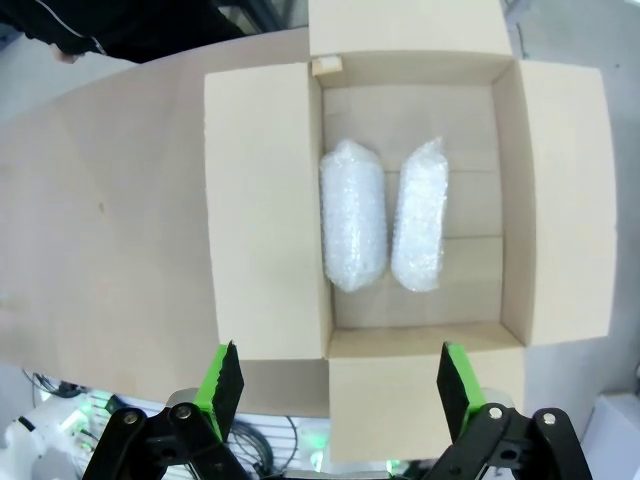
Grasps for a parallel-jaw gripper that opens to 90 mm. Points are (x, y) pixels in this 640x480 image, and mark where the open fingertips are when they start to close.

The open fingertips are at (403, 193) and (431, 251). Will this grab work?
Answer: No

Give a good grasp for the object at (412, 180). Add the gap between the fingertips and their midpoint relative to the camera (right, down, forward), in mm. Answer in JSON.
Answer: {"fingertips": [[387, 210], [449, 215]], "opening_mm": 78, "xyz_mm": [120, -43, 431]}

